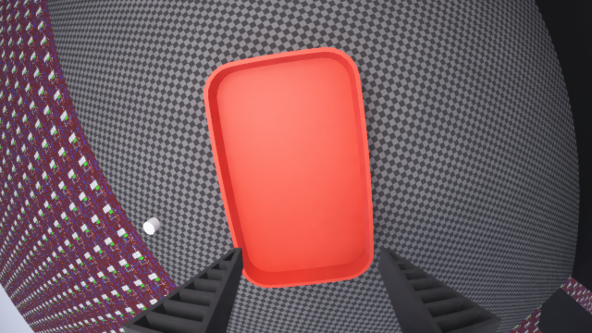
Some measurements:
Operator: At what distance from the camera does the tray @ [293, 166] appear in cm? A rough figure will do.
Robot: about 34 cm
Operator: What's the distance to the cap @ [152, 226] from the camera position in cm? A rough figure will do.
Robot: about 35 cm
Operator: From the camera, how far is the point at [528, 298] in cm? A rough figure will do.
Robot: about 40 cm
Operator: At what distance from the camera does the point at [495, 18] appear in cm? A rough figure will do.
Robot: about 28 cm
